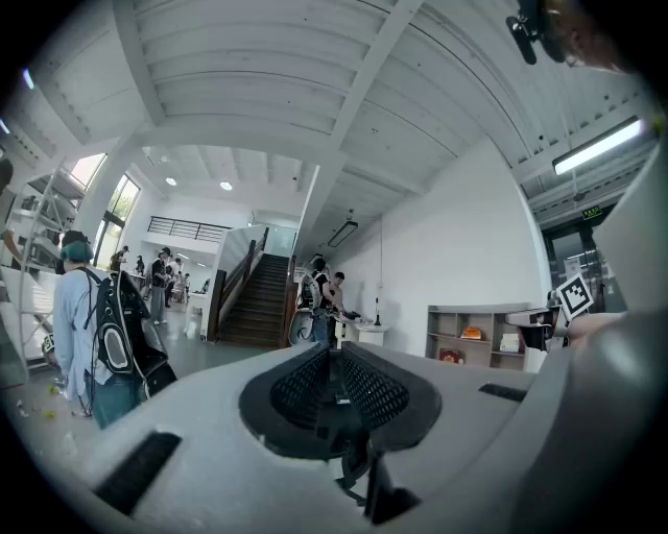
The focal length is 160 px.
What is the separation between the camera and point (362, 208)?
263.2cm

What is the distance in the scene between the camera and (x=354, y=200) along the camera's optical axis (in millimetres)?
2461

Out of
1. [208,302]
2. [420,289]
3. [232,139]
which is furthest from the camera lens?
[208,302]

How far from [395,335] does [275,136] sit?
2.656 metres

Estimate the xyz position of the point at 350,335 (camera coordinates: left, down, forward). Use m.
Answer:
(-0.251, 1.076, 2.276)

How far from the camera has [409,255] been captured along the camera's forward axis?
76.77 inches

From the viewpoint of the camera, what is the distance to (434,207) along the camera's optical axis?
162.1cm

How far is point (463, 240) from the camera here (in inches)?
48.89

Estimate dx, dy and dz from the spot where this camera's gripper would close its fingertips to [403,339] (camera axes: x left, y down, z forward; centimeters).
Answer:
(-86.6, 88.5, 166.7)

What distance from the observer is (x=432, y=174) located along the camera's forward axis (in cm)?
164.7

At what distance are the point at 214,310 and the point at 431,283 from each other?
332.9 centimetres

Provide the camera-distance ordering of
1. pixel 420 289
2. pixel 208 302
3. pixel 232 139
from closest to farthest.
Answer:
pixel 232 139
pixel 420 289
pixel 208 302

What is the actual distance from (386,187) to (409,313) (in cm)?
174.1

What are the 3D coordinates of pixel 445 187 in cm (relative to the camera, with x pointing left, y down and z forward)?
(-127.8, -89.5, 148.0)

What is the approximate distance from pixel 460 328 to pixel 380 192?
6.591 feet

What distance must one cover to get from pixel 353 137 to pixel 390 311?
7.242 ft

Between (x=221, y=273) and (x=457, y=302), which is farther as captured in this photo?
(x=221, y=273)

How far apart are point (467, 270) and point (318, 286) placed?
66.25 inches

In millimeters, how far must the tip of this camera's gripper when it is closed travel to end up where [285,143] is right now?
1728

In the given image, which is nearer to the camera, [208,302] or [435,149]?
[435,149]

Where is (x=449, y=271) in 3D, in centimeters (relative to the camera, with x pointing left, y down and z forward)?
(-115.0, 6.7, 136.3)

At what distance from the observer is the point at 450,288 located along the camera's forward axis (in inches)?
52.22

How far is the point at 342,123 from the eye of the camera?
107.6 cm

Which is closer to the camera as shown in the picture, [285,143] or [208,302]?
[285,143]

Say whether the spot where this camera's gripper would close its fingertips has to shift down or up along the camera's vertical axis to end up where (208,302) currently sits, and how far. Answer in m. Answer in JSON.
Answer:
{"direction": "down", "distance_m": 0.627}

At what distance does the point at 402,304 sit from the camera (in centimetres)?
192.8

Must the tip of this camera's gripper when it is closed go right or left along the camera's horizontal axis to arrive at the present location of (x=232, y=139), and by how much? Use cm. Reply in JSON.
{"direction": "left", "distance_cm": 100.6}
